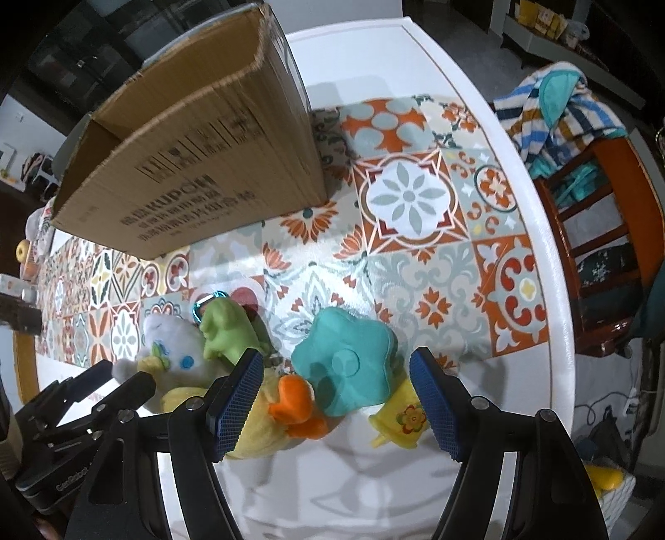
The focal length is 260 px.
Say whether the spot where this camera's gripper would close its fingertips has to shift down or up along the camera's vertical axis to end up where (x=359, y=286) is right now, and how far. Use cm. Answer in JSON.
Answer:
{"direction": "up", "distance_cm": 3.5}

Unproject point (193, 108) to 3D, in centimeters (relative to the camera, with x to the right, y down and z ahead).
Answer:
(-6.7, -8.3, 8.5)

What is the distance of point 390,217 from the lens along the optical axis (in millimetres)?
213

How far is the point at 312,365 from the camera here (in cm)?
17.7

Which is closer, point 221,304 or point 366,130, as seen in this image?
point 221,304

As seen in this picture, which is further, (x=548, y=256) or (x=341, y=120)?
(x=341, y=120)

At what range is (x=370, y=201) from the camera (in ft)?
0.722

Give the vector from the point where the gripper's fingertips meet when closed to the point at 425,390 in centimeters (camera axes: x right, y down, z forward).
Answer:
(3.5, 0.6, -3.6)

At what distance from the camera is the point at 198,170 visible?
134 mm

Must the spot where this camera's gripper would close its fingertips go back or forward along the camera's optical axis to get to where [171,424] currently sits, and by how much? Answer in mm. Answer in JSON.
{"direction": "back", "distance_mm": 67}

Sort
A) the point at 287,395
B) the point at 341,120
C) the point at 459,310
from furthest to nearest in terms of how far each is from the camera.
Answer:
the point at 341,120, the point at 459,310, the point at 287,395

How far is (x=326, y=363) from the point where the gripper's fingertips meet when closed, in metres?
0.050

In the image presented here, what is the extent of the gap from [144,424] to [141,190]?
14.9cm

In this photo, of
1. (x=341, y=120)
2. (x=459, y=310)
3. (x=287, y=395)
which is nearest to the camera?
(x=287, y=395)

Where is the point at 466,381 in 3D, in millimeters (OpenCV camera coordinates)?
(104, 76, 174)

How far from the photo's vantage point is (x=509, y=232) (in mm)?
186

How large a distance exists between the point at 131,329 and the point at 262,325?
198 mm

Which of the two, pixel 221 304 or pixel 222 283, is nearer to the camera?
pixel 221 304

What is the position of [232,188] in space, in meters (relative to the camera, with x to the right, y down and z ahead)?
(-0.074, -0.069, 0.165)

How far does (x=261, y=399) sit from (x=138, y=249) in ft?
0.681

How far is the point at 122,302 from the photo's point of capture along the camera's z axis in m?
0.256

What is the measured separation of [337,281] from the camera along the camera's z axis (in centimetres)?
21.3

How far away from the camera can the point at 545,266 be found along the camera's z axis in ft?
0.559

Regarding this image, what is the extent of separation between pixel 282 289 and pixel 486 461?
0.197 meters

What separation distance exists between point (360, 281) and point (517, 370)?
0.513ft

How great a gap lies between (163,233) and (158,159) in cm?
10.9

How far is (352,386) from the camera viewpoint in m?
0.166
